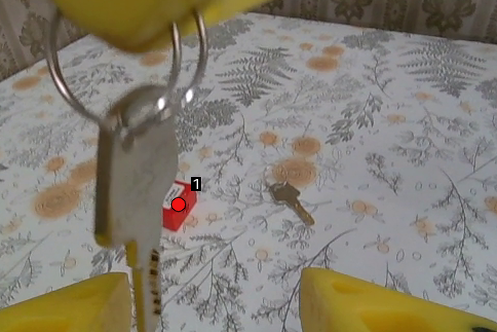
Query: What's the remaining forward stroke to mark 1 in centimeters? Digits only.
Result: 20.0
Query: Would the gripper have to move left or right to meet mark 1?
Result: left
